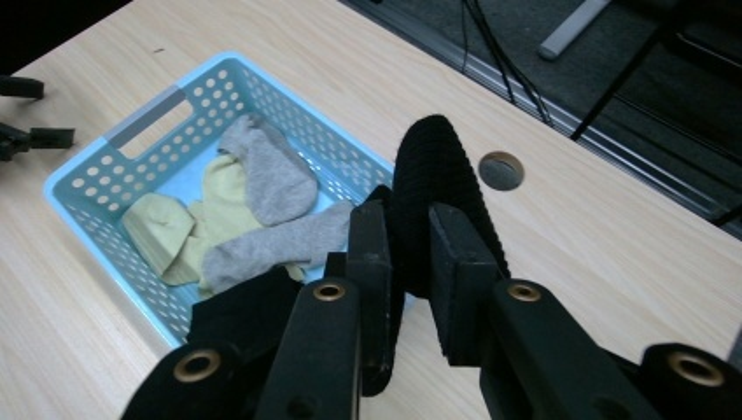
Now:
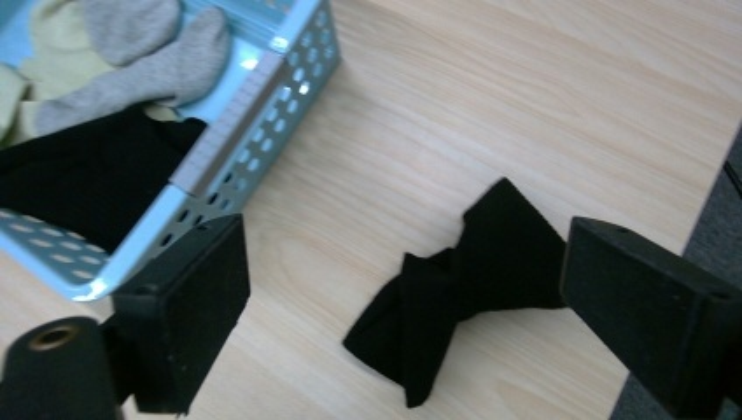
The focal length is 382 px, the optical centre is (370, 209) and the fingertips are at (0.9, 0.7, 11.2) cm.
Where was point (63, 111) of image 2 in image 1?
[227, 260]
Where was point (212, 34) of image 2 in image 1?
[343, 220]
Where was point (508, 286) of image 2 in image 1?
out of view
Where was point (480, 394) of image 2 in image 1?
out of view
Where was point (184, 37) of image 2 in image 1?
[320, 216]
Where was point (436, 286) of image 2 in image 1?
out of view
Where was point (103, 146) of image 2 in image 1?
[261, 304]
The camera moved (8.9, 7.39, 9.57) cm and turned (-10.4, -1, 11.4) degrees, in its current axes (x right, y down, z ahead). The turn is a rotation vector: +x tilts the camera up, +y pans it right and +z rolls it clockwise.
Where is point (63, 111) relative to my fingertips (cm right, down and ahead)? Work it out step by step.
In image 1: (227, 260)
Lens distortion: small
With the camera's turn undone = (227, 260) rotated by (10.4, 1, -11.4) degrees = (242, 217)
Parallax in x = 242 − 63 = 179 px
Pixels from centre = 242 − 370 = -128 px
Depth = (focal length × move right − pixels from centre × move ahead) ÷ parallax = (382 × 8.9 − (-128) × 9.57) ÷ 179 = (3399.8 − (-1224.96)) ÷ 179 = 4624.76 ÷ 179 = 25.8 cm
Right of the camera ≈ -21.0 cm
Down from the camera ≈ -6.7 cm
From the fingertips = (right, down, depth) − fingertips = (-21.0, -6.7, 25.8) − (0.9, 0.7, 11.2) = (-21.9, -7.4, 14.6) cm
Between the fingers? no
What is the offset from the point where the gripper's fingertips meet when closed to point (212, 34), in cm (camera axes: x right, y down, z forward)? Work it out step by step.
In image 1: (343, 220)
Lens distortion: small
With the camera's turn undone = (343, 220) rotated by (10.4, 1, -11.4) degrees = (345, 155)
Parallax in x = 345 − 212 = 133 px
Pixels from centre = 345 − 370 = -25 px
Depth = (focal length × move right − pixels from centre × move ahead) ÷ parallax = (382 × 8.9 − (-25) × 9.57) ÷ 133 = (3399.8 − (-239.25)) ÷ 133 = 3639.05 ÷ 133 = 27.4 cm
Right of the camera ≈ -11.4 cm
Down from the camera ≈ -12.7 cm
From the fingertips = (right, down, depth) − fingertips = (-11.4, -12.7, 27.4) − (0.9, 0.7, 11.2) = (-12.3, -13.4, 16.2) cm
Between the fingers? no
